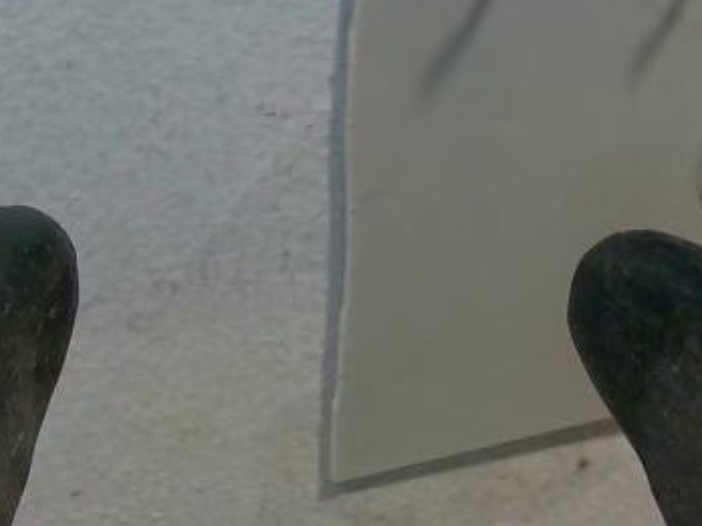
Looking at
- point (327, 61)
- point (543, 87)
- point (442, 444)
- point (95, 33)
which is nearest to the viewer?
point (95, 33)

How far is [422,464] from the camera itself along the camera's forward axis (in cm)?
23.9

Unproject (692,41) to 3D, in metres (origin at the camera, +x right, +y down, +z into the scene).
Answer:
(0.091, -0.060, 0.225)

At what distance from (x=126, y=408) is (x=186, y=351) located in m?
0.019

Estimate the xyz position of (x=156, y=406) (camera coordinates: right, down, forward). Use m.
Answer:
(-0.047, 0.034, 0.197)

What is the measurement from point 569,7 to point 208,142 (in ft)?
0.319

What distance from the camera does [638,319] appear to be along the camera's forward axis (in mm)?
91

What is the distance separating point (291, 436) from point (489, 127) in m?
0.094

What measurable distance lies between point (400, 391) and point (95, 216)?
9.6 cm

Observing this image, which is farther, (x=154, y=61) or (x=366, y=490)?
(x=366, y=490)

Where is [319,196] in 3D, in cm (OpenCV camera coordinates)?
(-0.8, -1.6, 19.6)

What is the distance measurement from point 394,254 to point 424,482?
0.073m

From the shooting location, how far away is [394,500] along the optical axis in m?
0.240

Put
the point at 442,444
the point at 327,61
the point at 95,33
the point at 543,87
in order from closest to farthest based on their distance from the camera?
the point at 95,33
the point at 327,61
the point at 543,87
the point at 442,444

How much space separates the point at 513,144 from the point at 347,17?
2.23 inches

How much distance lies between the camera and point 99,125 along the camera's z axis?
16.8cm

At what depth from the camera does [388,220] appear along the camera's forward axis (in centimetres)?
20.6

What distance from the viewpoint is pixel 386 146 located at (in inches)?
7.80

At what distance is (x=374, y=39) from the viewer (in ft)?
0.614

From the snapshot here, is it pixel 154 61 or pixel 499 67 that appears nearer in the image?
pixel 154 61

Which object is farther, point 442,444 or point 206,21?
point 442,444

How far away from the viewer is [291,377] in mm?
211

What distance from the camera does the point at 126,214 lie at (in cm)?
17.7
